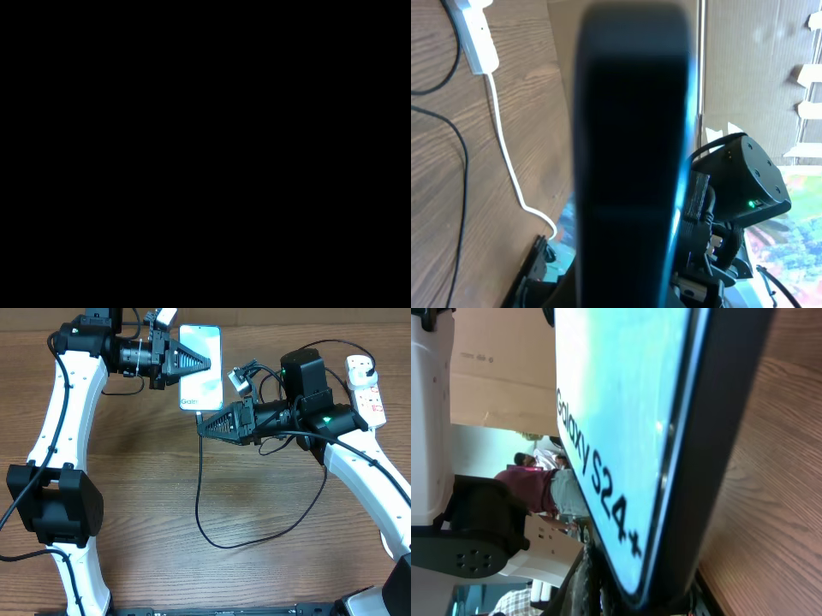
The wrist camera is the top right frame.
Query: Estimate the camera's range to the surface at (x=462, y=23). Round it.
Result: 43 cm
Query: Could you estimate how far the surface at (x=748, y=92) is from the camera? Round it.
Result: 88 cm
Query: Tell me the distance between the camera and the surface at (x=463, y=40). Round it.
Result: 44 cm
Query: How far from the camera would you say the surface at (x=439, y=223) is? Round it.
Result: 39 cm
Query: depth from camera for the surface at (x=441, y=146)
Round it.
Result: 40 cm
